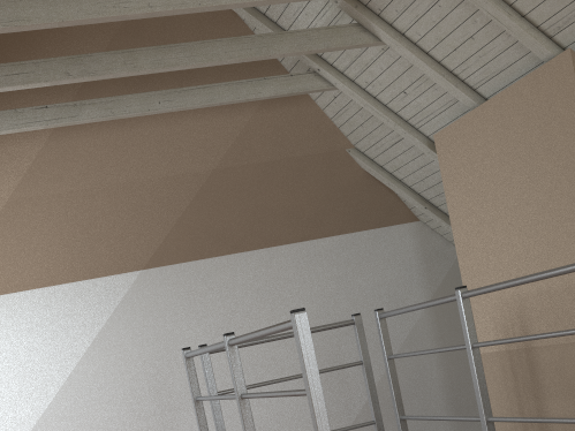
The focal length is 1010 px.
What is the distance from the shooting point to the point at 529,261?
4.00 m

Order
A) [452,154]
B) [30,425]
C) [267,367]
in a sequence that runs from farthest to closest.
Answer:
[267,367] > [30,425] > [452,154]

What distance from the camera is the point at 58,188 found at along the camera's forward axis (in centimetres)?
495

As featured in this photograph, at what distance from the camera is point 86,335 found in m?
5.15

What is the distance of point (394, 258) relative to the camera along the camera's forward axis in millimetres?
5683

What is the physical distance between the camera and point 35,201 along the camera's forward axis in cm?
493

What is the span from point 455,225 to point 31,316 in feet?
7.05

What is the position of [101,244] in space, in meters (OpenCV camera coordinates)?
(-0.93, 0.15, 5.15)

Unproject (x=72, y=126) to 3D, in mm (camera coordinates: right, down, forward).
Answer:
(-990, -397, 4845)

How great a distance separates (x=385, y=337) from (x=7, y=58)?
205 cm

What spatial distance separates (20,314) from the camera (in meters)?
5.09

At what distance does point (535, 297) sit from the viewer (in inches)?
157

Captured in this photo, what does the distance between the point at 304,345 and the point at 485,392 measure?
1154 mm

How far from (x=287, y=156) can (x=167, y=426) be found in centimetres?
152

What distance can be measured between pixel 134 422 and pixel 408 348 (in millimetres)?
1573

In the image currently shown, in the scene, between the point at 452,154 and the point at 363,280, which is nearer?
the point at 452,154

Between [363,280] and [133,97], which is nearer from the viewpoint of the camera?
[133,97]

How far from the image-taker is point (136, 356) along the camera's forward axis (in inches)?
205

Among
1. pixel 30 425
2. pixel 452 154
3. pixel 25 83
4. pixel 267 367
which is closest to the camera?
pixel 25 83

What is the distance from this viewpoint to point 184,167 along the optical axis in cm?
513

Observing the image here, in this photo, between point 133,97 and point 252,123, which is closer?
point 133,97

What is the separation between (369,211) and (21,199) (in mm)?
1844

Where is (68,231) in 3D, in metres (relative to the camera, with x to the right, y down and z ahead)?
(-1.07, 0.08, 5.06)
